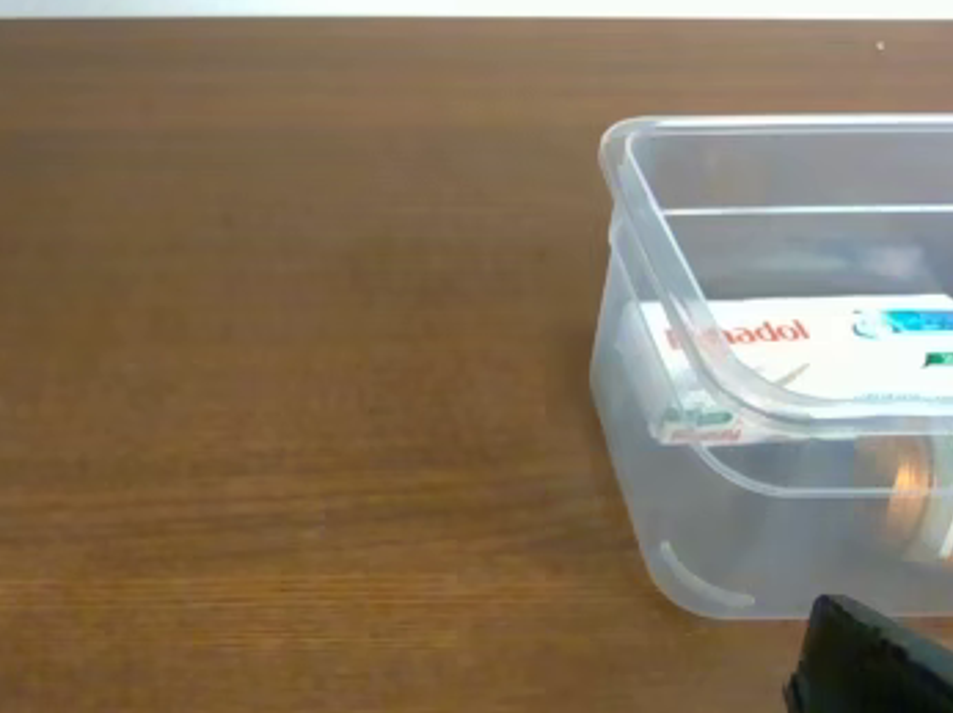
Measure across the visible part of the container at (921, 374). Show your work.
Real size ~ 15.7 cm
Endpoints: (921, 116), (921, 612)
Size in pixels = 612 - 116 = 496 px
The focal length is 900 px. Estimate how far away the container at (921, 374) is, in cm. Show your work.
Depth = focal length * real size / size in pixels = 900 * 15.7 / 496 = 28.5 cm
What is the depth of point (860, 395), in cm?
28.8
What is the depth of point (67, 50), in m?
0.541
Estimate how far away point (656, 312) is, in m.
0.230
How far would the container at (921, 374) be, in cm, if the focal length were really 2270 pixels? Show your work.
Depth = focal length * real size / size in pixels = 2270 * 15.7 / 496 = 71.9 cm
